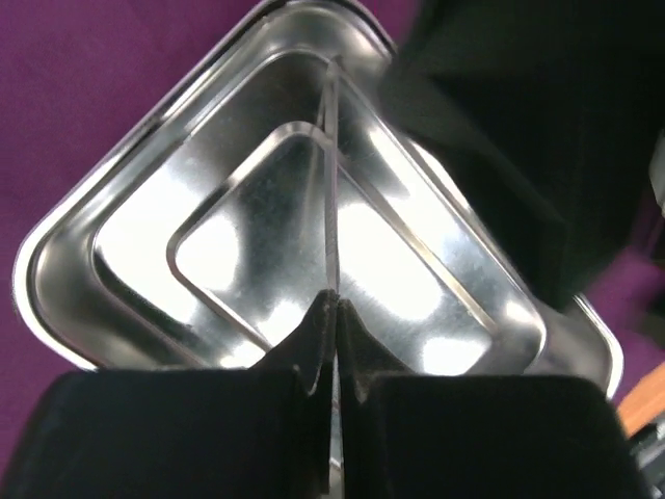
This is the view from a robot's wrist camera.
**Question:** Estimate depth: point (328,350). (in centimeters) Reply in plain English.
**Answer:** Point (328,350) has a depth from the camera of 9.2 centimeters.

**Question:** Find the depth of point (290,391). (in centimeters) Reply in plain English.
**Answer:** Looking through the camera, point (290,391) is about 3.8 centimeters away.

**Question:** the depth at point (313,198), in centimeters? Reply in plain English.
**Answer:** Looking through the camera, point (313,198) is about 19.0 centimeters away.

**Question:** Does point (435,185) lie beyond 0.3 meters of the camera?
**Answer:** Nope.

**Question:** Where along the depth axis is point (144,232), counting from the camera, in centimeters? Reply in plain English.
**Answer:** Point (144,232) appears at a camera distance of 17.7 centimeters.

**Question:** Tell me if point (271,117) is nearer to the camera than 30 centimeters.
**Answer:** Yep.

